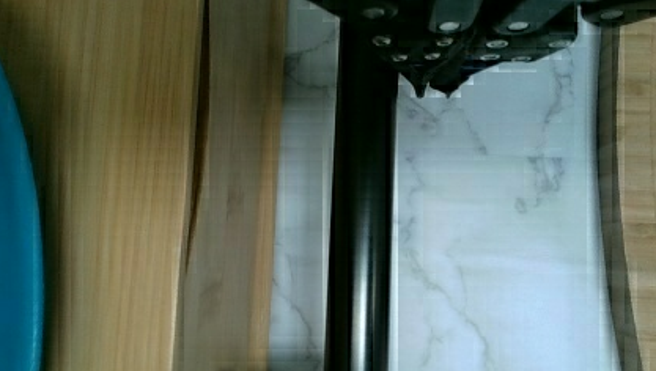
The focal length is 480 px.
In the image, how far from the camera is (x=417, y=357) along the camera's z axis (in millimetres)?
214

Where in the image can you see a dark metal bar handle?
(361, 216)

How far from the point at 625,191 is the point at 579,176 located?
19 mm

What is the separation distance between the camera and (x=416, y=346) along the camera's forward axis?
8.43 inches

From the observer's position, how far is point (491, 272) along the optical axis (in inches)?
8.41

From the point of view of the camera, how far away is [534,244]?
213 millimetres

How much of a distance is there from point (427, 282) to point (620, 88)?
0.120m

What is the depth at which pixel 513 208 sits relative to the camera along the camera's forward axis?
21.5 centimetres

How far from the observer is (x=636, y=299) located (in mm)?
206

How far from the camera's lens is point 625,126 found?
21.0 cm

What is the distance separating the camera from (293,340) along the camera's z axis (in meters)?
0.220

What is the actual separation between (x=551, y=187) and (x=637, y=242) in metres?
0.042

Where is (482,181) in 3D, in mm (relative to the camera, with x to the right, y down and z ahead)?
(69, -2, 217)

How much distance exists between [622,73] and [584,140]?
0.111 ft

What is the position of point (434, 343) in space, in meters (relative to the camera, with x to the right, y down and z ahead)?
(0.047, 0.069, 0.214)
